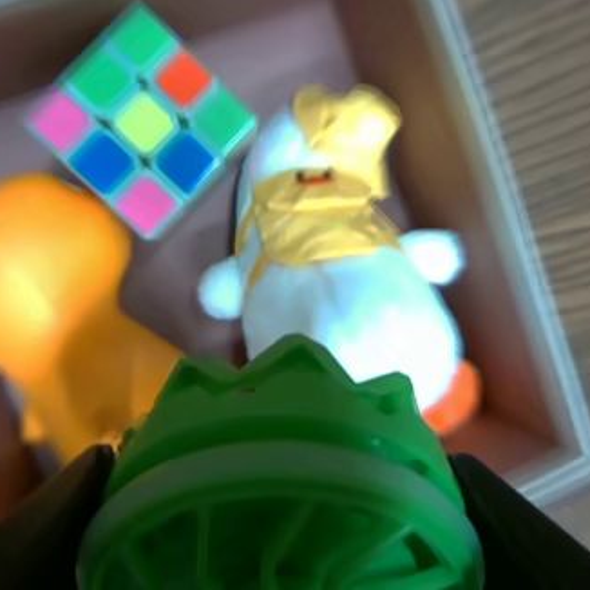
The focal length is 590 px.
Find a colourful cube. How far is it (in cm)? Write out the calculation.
Location: (142, 122)
Edge pixels: (80, 60), (207, 188)
Size in pixels = √((207 - 80)² + (188 - 60)²) = 180 px
Real size ≈ 5.9 cm
Distance = focal length · real size / size in pixels = 590 · 5.9 / 180 = 19.3 cm
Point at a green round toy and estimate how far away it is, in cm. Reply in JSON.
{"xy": [281, 487], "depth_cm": 6.5}
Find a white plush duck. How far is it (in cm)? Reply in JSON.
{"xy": [330, 279], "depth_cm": 19.8}
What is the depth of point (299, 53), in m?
0.258
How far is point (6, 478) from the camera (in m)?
0.217
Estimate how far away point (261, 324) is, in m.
0.203
